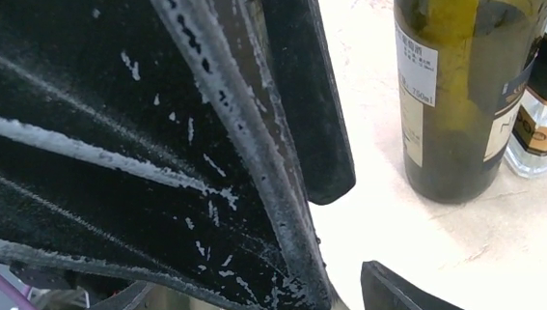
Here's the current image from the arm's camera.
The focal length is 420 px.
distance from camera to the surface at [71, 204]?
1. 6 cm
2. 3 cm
1. 6 cm
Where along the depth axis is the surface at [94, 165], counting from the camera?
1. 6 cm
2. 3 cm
1. 6 cm
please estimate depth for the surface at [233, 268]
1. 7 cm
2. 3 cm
1. 7 cm
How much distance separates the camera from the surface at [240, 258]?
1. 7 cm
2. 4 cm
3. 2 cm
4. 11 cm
1. 7 cm
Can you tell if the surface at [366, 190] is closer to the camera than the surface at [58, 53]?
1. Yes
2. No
2. No
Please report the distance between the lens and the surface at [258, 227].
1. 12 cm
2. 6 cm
2. 6 cm
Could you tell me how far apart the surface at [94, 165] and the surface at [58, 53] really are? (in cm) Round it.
2 cm
